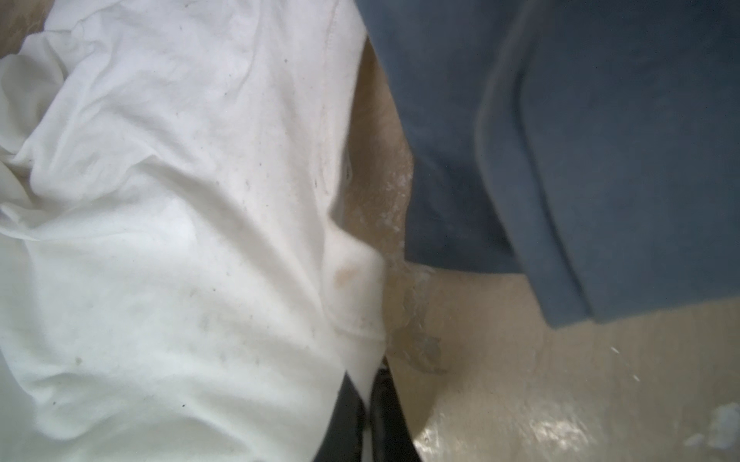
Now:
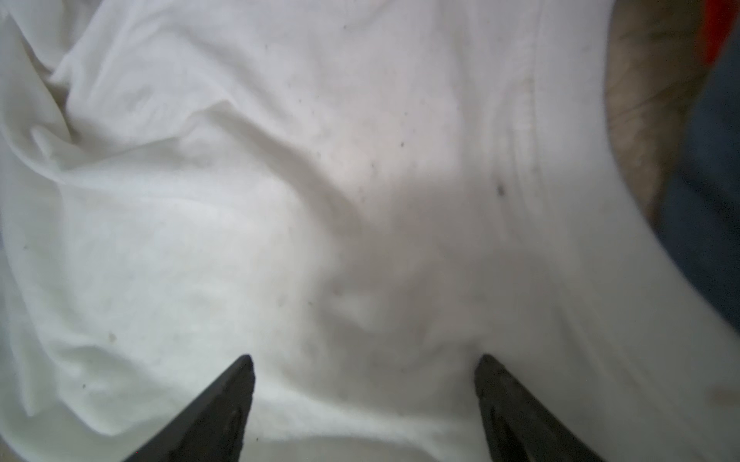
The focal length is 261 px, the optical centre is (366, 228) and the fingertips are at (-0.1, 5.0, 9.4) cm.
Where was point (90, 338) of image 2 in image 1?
[60, 366]
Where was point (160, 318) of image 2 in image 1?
[115, 332]
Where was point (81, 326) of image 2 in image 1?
[51, 358]
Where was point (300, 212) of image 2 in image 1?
[205, 225]
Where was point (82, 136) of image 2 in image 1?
[43, 200]
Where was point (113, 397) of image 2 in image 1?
[77, 405]
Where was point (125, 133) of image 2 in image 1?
[79, 192]
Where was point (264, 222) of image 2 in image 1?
[183, 237]
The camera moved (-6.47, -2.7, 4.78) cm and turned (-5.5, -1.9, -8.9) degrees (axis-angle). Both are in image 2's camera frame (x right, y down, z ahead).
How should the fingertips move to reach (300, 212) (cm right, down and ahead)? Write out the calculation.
Match in image 1: (205, 225)
Lens distortion: small
Without the rotation = (205, 225) rotated by (5.5, 1.9, 8.9) degrees = (219, 176)
Shift in x = 219 - 300 = -81 px
Pixels from centre = 219 - 366 = -147 px
Depth = (focal length · move right - pixels from centre · move ahead) / shift = (261 · (-6.47) - (-147) · 4.78) / (-81) = (-1688.67 - (-702.66)) / (-81) = -986.01 / (-81) = 12.2 cm
Right of the camera = (x - centre x) · depth / focal length = (300 - 366) · 12.2 / 261 = -3.1 cm
Down from the camera = (y - centre y) · depth / focal length = (212 - 228) · 12.2 / 261 = -0.7 cm
Offset = (right, down, depth) - fingertips = (-3.1, -0.7, 12.2) - (-0.1, 5.0, 9.4) = (-3.0, -5.7, 2.8) cm
Between the fingers? no
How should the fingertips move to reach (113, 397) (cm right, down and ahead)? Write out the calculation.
Match in image 1: (77, 405)
Lens distortion: small
Without the rotation = (77, 405) rotated by (5.5, 1.9, 8.9) degrees = (89, 324)
Shift in y = 324 - 397 = -73 px
Pixels from centre = 324 - 228 = 96 px
Depth = (focal length · move down - pixels from centre · move ahead) / shift = (261 · (-2.7) - 96 · 4.78) / (-73) = (-704.7 - 458.88) / (-73) = -1163.58 / (-73) = 15.9 cm
Right of the camera ≈ -15.5 cm
Down from the camera ≈ 9.7 cm
Offset = (right, down, depth) - fingertips = (-15.5, 9.7, 15.9) - (-0.1, 5.0, 9.4) = (-15.4, 4.7, 6.5) cm
Between the fingers? no
